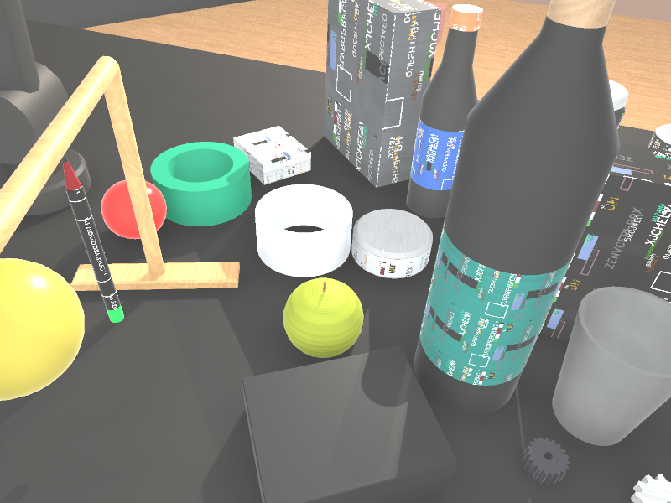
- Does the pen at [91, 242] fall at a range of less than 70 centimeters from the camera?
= Yes.
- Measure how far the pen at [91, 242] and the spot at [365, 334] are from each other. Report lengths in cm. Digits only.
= 25.0
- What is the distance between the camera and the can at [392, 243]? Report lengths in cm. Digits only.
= 53.8
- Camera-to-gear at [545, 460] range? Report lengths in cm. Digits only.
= 38.5
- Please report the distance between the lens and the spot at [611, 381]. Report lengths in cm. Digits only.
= 35.6
